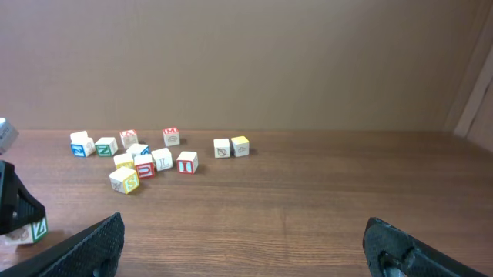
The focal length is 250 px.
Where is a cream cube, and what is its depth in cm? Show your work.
Position in the image: (162, 154)
Opposite edges: (160, 149), (165, 169)
Size in the image = sqrt((165 - 160)**2 + (169 - 149)**2) = 21 px
Actual size ~ 3.7 cm
Distance = focal length * actual size / size in the image = 250 * 3.7 / 21 = 44.0 cm
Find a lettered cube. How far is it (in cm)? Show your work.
Position in the image: (124, 178)
Opposite edges: (112, 186), (136, 174)
Size in the image = sqrt((136 - 112)**2 + (186 - 174)**2) = 27 px
Actual size ~ 4.4 cm
Distance = focal length * actual size / size in the image = 250 * 4.4 / 27 = 40.7 cm
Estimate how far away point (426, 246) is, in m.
0.07
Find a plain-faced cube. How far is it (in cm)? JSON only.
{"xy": [170, 133], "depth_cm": 55.0}
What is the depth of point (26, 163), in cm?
48.4
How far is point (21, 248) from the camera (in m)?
0.30
